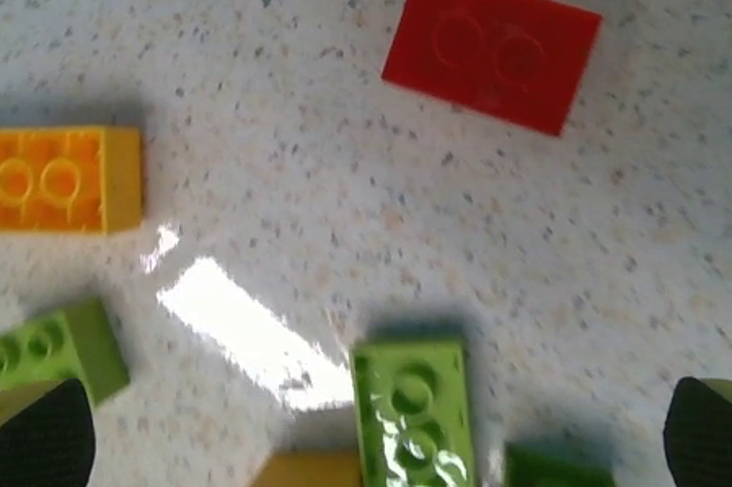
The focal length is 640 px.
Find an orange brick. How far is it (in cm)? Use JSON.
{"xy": [33, 178], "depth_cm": 18.7}
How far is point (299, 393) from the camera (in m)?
0.198
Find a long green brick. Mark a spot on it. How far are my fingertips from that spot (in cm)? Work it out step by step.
Where the fingertips would meet: pixel (378, 412), depth ~ 9.3 cm
Long green brick: pixel (416, 455), depth ~ 18.1 cm
Forward = object depth - fingertip depth = 18.1 - 9.3 = 8.8 cm
Right of the fingertips ~ 1.2 cm
Down from the fingertips ~ 4.5 cm
Straight-line distance = sqrt(forward**2 + right**2 + down**2) = sqrt(8.8**2 + 1.2**2 + 4.5**2) = 10.0 cm
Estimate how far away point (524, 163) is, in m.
0.182
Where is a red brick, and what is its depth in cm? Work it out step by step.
Pixel: (493, 48)
Opposite edges: (400, 19), (581, 76)
Span in pixels = sqrt((581 - 400)**2 + (76 - 19)**2) = 190 px
Actual span ~ 4.7 cm
Depth = focal length * actual span / span in pixels = 640 * 4.7 / 190 = 15.8 cm
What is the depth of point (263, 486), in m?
0.179
